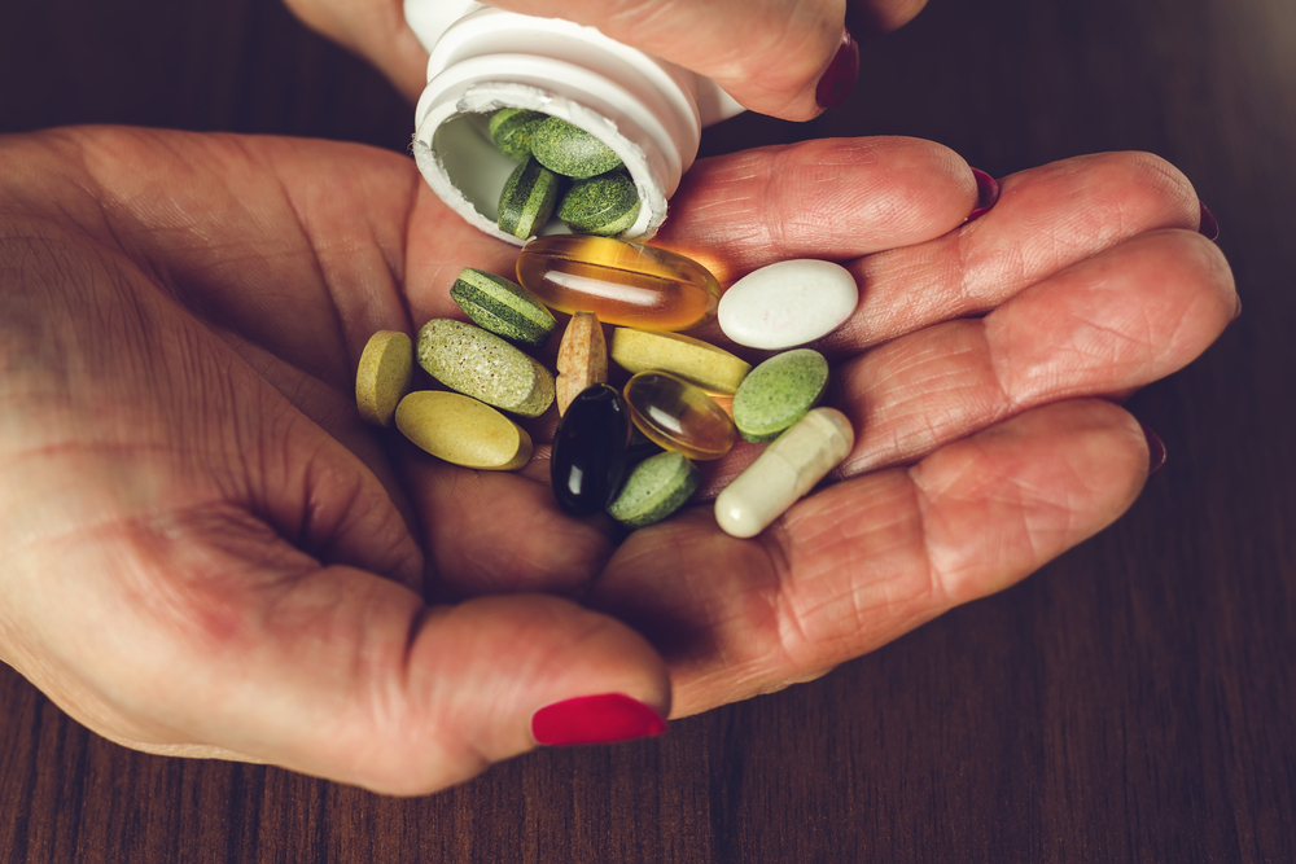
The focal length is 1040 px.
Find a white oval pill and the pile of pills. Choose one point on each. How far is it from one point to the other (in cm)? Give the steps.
White oval pill: pixel (788, 303), depth ~ 13.3 cm
Pile of pills: pixel (656, 394), depth ~ 12.7 cm
Difference in the image plane ~ 2.1 cm
Depth difference = 13.3 - 12.7 = 0.6 cm
Distance = sqrt(difference in the image plane**2 + depth difference**2) = sqrt(2.1**2 + 0.6**2) = 2.2 cm
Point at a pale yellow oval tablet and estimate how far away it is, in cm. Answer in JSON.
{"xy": [679, 358], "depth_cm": 13.6}
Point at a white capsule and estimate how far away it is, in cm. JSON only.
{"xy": [784, 472], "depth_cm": 11.8}
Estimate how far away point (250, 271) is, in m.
0.134
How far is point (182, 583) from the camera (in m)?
0.096
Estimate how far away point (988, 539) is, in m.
0.110
